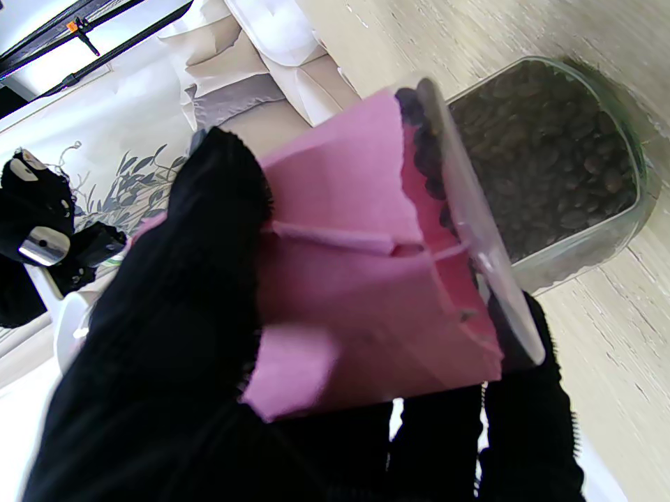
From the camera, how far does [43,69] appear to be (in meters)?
1.30

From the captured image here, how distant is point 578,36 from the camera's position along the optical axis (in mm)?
172

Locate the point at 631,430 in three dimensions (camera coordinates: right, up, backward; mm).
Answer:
(253, -153, -319)

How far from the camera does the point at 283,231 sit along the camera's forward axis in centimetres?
8.4

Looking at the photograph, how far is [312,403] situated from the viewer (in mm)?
93

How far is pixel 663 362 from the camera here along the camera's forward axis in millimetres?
229

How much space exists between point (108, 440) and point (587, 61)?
22.0cm

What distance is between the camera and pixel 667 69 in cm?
14.1

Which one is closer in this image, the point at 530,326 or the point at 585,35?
the point at 530,326

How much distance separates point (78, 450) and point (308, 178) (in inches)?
2.57

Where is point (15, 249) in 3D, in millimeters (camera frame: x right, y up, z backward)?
(-126, 0, -149)

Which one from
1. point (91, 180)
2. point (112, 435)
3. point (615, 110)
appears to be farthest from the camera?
point (91, 180)

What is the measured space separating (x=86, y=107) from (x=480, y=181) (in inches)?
42.06

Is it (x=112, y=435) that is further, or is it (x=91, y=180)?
(x=91, y=180)

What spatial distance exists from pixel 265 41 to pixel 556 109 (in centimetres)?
89.9

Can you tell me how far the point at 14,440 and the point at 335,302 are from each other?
779 mm

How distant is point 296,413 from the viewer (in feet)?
0.31

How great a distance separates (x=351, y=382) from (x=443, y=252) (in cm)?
3.8

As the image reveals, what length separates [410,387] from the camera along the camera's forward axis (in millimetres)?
89

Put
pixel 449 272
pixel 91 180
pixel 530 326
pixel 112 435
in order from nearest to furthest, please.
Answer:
1. pixel 112 435
2. pixel 449 272
3. pixel 530 326
4. pixel 91 180

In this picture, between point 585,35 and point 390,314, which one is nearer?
point 390,314

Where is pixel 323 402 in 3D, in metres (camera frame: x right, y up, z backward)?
(-0.003, -0.037, -0.093)

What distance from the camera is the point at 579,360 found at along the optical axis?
35.0 cm
